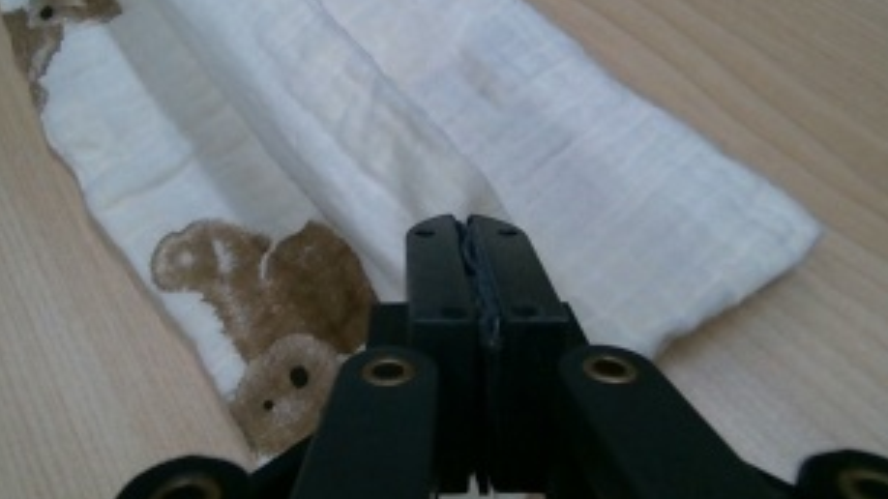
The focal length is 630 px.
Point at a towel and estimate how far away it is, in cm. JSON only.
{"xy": [303, 88], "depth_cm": 15.9}
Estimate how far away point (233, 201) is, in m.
0.177
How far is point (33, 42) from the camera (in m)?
0.217
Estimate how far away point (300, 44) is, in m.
0.165
